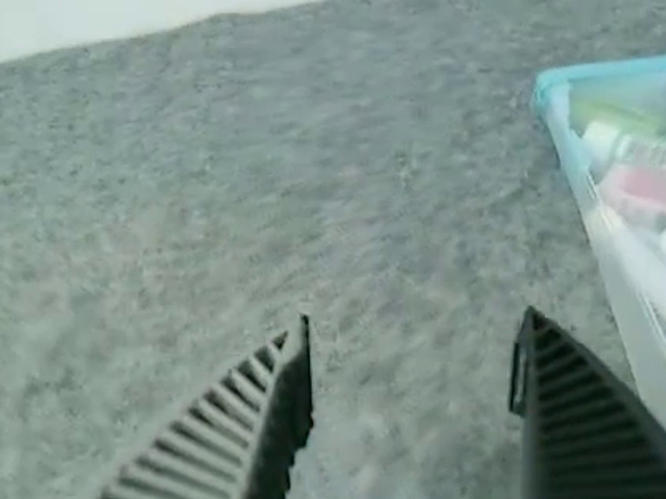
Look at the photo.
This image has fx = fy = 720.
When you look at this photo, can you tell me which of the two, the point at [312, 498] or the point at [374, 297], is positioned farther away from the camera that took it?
the point at [374, 297]
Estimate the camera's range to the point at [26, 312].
276 mm
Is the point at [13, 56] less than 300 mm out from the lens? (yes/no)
no
